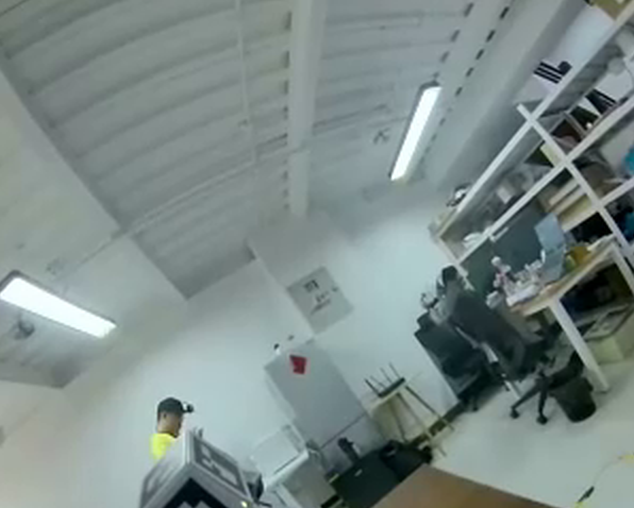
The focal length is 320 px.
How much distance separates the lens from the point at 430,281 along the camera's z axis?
365.4 centimetres

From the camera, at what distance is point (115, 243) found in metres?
2.503

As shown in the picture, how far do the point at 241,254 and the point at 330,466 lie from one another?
8.158 feet

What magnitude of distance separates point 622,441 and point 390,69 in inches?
125.01

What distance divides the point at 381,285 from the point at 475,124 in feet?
6.953

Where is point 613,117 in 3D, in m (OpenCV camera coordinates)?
(1.874, -1.098, 1.670)

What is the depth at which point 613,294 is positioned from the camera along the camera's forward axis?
2.166m

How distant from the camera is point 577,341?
1470 mm

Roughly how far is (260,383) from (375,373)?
1169 mm

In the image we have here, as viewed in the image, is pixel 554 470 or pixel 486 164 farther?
pixel 486 164

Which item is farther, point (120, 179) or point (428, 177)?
point (428, 177)

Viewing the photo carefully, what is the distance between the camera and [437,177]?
4331 millimetres

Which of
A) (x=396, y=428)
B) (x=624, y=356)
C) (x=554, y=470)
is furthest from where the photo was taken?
(x=396, y=428)

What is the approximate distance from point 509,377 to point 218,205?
9.143ft

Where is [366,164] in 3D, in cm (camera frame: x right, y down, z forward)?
(55.7, -106.0, 389.4)

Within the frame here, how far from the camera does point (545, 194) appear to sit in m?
2.539

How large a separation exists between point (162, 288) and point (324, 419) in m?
2.039

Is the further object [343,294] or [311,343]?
[343,294]

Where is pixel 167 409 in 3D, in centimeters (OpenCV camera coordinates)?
(-118.2, 108.1, 220.9)

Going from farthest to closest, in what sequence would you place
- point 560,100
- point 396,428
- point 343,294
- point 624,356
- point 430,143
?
point 430,143 → point 343,294 → point 396,428 → point 560,100 → point 624,356

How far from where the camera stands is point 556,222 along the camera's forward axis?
5.941 ft

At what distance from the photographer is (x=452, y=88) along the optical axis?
10.662ft

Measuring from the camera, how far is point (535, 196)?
2.605 meters
